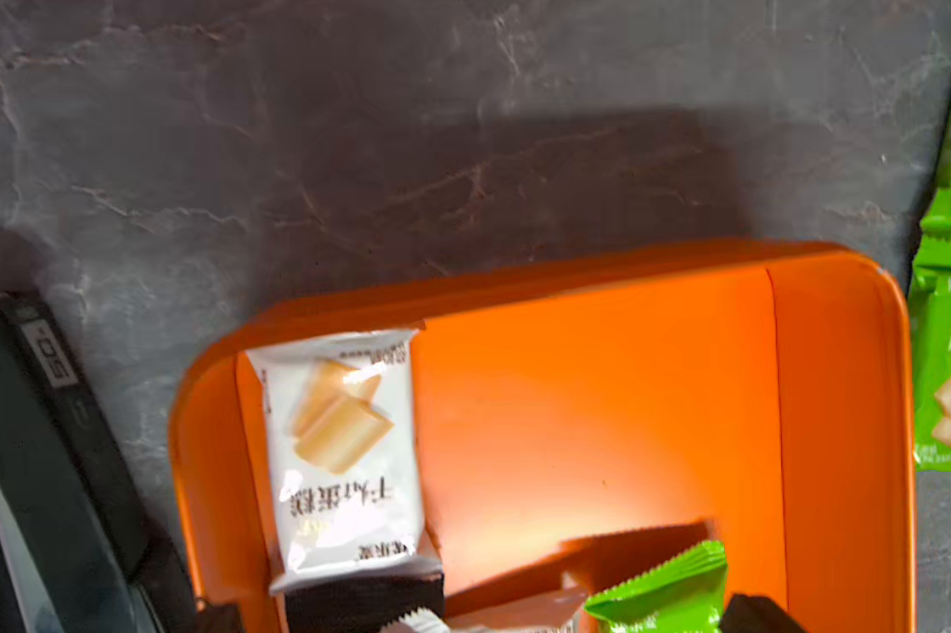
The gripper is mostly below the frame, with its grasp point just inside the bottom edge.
Distance from the claw tips to the black cookie packet seen at x=365, y=606 is estimated at 107 millimeters.
